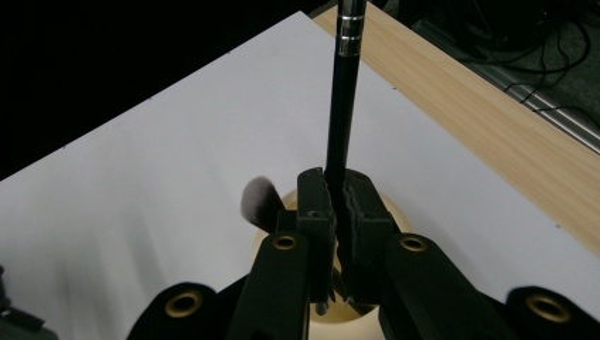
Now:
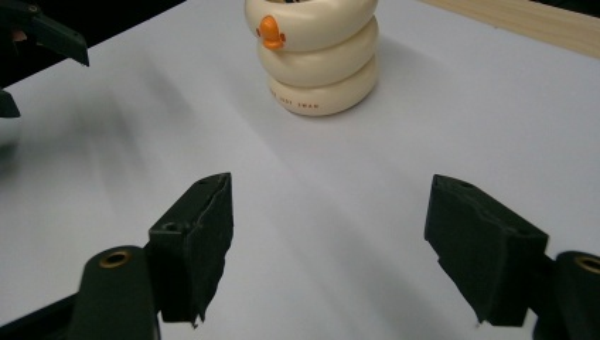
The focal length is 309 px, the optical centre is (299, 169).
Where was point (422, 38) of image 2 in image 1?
[466, 225]
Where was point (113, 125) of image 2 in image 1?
[110, 275]
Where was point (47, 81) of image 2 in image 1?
[42, 178]
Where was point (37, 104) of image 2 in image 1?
[31, 214]
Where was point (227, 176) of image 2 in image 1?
on the gripper
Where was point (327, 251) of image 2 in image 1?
out of view
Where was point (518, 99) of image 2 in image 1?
out of view
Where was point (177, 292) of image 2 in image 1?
on the gripper
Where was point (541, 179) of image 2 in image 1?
out of view
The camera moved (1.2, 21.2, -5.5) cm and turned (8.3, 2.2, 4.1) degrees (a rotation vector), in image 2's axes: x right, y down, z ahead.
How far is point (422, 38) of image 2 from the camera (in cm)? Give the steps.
Same point in image 1: (466, 225)
Lens distortion: small
With the camera's turn undone = (466, 225) rotated by (-8.3, -2.2, -4.1) degrees = (462, 259)
Parallax in y = 259 − 38 = 221 px
Pixels from centre = 259 − 169 = 90 px
Depth = (focal length × move down − pixels from centre × move ahead) ÷ parallax = (309 × 21.2 − 90 × (-5.5)) ÷ 221 = (6550.8 − (-495)) ÷ 221 = 7045.8 ÷ 221 = 31.9 cm
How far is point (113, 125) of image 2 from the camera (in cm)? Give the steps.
Same point in image 1: (110, 275)
Lens distortion: small
With the camera's turn undone = (110, 275) rotated by (-8.3, -2.2, -4.1) degrees = (90, 347)
Parallax in y = 347 − 125 = 222 px
Pixels from centre = 347 − 169 = 178 px
Depth = (focal length × move down − pixels from centre × move ahead) ÷ parallax = (309 × 21.2 − 178 × (-5.5)) ÷ 222 = (6550.8 − (-979)) ÷ 222 = 7529.8 ÷ 222 = 33.9 cm
